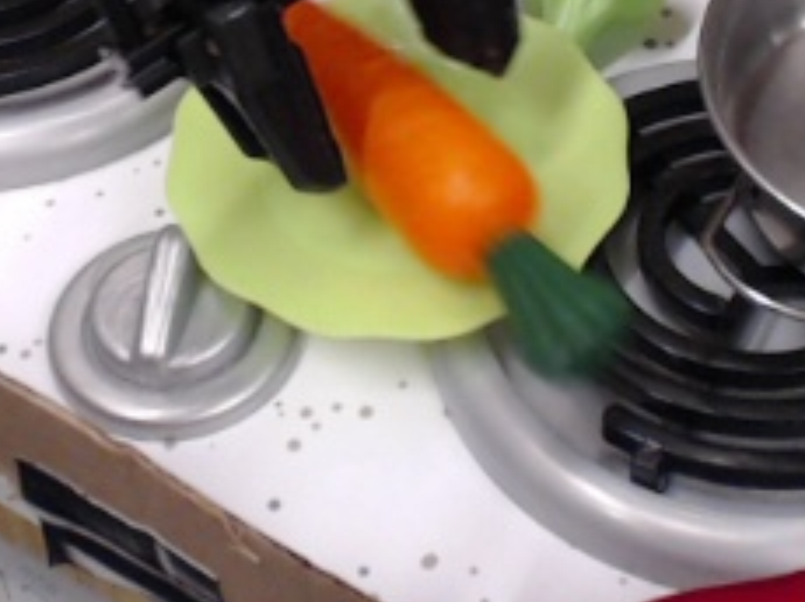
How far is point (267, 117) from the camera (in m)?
0.407
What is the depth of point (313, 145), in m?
0.416
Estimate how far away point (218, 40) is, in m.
0.396
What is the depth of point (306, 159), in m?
0.417
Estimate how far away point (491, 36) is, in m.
0.433
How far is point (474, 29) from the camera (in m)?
0.438
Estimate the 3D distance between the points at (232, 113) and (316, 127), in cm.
2.4
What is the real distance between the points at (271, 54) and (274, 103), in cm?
1.0
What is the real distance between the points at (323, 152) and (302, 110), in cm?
1.2
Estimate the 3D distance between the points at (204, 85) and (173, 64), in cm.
2.3
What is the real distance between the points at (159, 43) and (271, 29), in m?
0.021
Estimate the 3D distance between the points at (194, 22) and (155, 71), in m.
0.012
